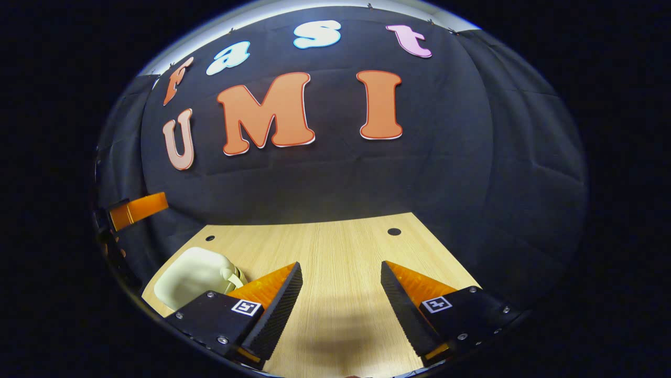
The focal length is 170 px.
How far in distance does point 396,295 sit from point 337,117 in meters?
0.59

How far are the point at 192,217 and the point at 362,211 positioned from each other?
3.035 ft

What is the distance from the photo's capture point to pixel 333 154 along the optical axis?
1.980 ft

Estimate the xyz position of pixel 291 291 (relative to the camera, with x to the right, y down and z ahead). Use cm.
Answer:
(-3.5, 8.7, 11.1)

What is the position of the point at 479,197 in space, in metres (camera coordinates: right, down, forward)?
(0.689, 0.016, 0.591)

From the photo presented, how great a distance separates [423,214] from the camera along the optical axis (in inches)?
30.54

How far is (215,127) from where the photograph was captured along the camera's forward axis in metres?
0.49

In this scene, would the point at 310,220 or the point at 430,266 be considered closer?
the point at 430,266

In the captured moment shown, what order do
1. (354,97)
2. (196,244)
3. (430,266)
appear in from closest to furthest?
(430,266)
(354,97)
(196,244)

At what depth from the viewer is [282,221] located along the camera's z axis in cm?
73.9

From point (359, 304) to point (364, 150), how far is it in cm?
56.6

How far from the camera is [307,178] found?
2.111 feet

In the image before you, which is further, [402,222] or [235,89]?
[402,222]

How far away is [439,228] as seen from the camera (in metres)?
0.75

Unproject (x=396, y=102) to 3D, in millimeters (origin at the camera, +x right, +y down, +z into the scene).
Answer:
(226, -393, 521)

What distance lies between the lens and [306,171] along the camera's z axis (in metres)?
0.63

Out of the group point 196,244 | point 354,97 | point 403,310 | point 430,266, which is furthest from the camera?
point 196,244

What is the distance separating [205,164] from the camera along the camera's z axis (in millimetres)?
563

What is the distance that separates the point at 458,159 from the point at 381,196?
40.9cm

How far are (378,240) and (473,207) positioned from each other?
52.5cm

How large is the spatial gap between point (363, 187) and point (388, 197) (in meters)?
0.13

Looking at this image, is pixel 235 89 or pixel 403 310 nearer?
pixel 403 310

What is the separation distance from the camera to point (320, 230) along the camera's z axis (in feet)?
2.32
